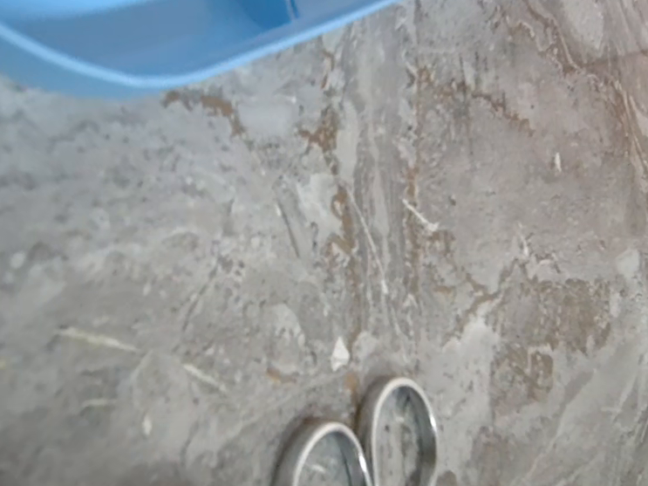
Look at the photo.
[request] Pixel column 31, row 324 and pixel column 460, row 263: which is further from the camera?
[reply] pixel column 460, row 263
[request] Please give distance of pixel column 190, row 314 from pixel column 645, row 205. Answer in cm.
[reply] 29.7
[request] If you stretched a string from pixel column 305, row 22 straight to pixel column 31, row 324, how long would it be? Answer in cm.
[reply] 6.2
[request] Depth check: which is nearer the camera, pixel column 645, row 205 or pixel column 305, row 22?
[reply] pixel column 305, row 22
[request] Distance from camera to pixel column 588, row 98 minus distance to pixel column 190, row 314: what is it? Answer in cm.
[reply] 16.7
[request] Report the depth value at pixel column 154, row 220. Answer in cm.
[reply] 8.9
